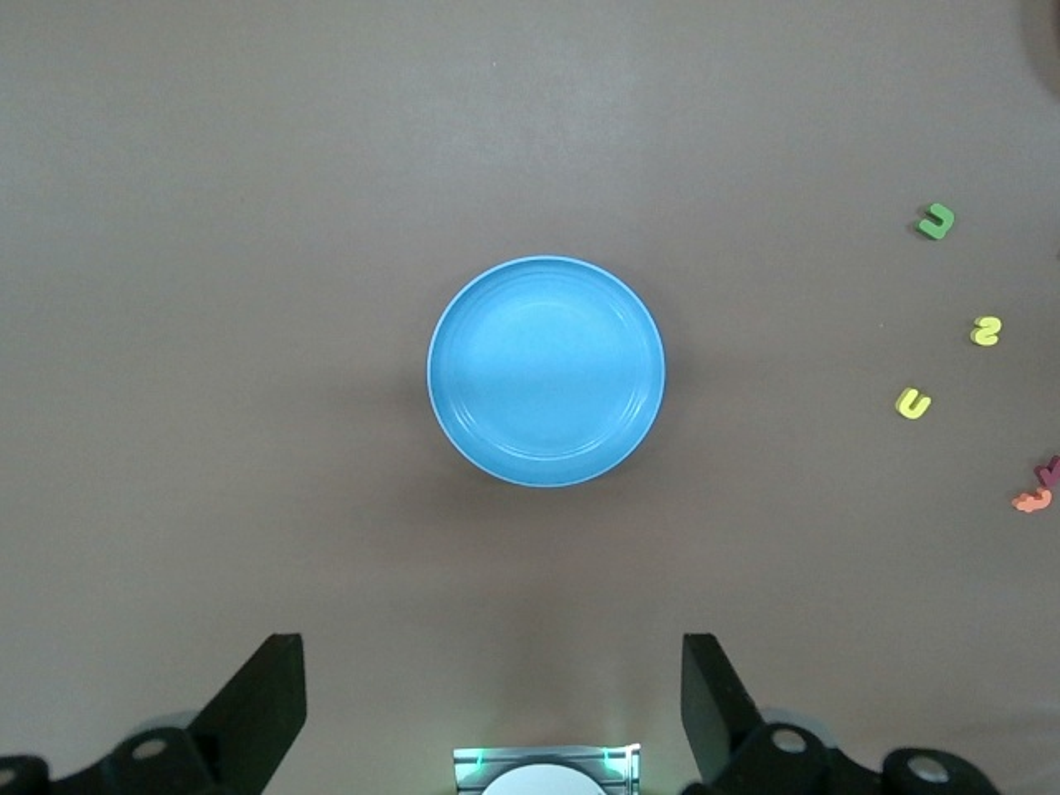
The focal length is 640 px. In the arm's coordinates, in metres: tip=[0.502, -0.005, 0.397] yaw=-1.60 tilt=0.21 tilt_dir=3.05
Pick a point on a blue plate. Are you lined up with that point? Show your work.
Blue plate: pixel (547, 365)
Going straight down, the gripper lands at: (528, 338)
Offset right in the image: about 0.016 m
Offset up in the image: about -0.024 m
Image right, in the arm's axes = (cos(yaw), sin(yaw)) = (cos(-1.60), sin(-1.60)) = (-0.029, -1.000)
Image up, in the arm's axes = (-sin(yaw), cos(yaw)) = (1.000, -0.029)
Move = offset right * image right + offset up * image up = 0.016 * (-0.029, -1.000) + (-0.024) * (1.000, -0.029) = (-0.024, -0.015) m
Goal = tip + move = (0.502, -0.005) + (-0.024, -0.015) = (0.478, -0.020) m
Distance to move = sqrt((-0.024)^2 + (-0.015)^2) = 0.028 m
Lined up (within 0.02 m)? 0.028 >= 0.02, so no
